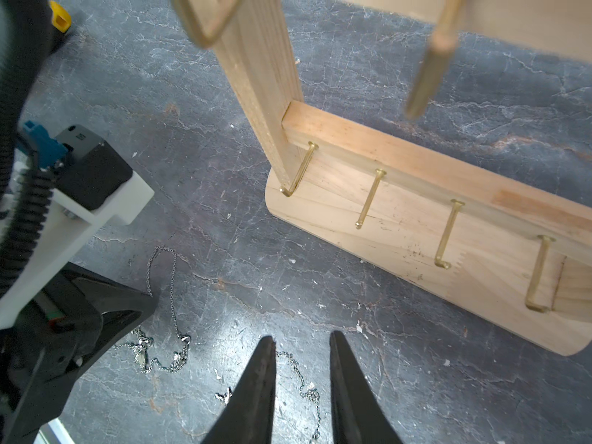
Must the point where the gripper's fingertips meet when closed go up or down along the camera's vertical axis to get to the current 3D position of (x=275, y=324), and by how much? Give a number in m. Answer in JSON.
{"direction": "down", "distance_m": 0.031}

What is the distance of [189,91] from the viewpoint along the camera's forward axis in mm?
271

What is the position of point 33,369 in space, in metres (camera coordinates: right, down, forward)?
(-0.123, 0.064, 0.120)

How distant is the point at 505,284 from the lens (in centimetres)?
18.0

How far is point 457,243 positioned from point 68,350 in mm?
253

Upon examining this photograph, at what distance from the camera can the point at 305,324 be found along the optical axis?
0.206 meters

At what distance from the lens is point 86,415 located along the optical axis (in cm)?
21.9

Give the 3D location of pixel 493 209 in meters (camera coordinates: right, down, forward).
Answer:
(0.094, -0.006, 0.116)

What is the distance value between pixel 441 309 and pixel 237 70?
206 mm

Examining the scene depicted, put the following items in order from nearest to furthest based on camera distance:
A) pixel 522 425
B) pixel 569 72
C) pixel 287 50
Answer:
pixel 287 50 → pixel 522 425 → pixel 569 72

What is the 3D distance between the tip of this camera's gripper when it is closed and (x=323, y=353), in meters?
0.116

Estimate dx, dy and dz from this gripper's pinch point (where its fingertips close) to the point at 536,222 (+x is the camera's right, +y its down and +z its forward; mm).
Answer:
(107, -48, 14)

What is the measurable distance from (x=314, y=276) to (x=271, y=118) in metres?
0.130

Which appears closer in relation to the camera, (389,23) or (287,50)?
(287,50)

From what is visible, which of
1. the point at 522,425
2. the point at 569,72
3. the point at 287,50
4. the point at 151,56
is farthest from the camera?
the point at 151,56

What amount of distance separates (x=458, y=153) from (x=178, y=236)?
0.266 m

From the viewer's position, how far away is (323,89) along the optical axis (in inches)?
9.70

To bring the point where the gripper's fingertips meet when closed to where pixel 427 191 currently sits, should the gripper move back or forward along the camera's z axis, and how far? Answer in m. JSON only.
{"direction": "forward", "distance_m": 0.034}

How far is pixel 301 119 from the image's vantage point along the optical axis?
13.7cm

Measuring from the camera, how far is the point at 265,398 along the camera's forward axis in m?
0.072

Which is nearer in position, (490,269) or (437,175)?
(437,175)

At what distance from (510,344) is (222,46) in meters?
0.252

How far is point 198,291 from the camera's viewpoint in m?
0.225

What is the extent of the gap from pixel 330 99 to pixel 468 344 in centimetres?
22.8

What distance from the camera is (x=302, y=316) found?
20.8 cm

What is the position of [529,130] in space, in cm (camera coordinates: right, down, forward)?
(20.2, -7.4, 20.8)
